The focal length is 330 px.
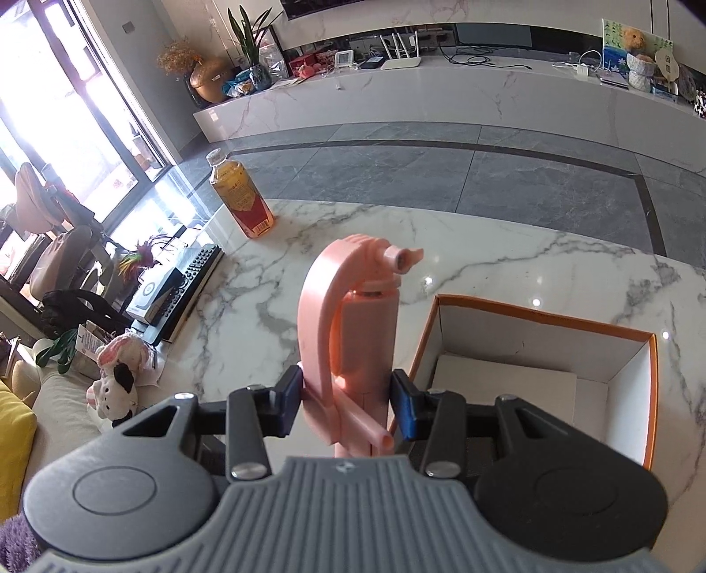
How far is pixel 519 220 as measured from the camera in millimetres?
962

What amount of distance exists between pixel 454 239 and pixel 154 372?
52.7 cm

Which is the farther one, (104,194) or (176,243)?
(104,194)

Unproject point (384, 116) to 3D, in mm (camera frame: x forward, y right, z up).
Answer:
(1558, 195, 955)

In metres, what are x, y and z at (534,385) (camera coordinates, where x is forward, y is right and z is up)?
(0.284, 0.186, -0.089)

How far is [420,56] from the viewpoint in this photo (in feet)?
4.359

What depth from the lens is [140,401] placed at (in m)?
0.454

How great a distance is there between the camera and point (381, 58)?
4.536 ft

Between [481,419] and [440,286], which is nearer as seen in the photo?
[481,419]

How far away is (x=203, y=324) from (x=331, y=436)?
46.2 centimetres

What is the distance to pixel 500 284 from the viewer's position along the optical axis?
0.398 m

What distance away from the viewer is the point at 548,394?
10.77 inches

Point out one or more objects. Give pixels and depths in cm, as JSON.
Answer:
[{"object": "plush toy", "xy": [118, 375], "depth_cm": 41.7}, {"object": "open orange-rimmed box", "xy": [543, 379], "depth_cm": 28.2}, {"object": "pink spray bottle", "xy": [357, 325], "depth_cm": 11.7}, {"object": "small box", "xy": [153, 292], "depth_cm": 53.5}]

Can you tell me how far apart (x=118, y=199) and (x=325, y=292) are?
2.869m

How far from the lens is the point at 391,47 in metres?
1.349

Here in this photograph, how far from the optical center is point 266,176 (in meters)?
1.605

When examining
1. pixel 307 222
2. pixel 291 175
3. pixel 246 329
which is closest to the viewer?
pixel 246 329

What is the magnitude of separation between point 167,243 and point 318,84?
130.7 cm
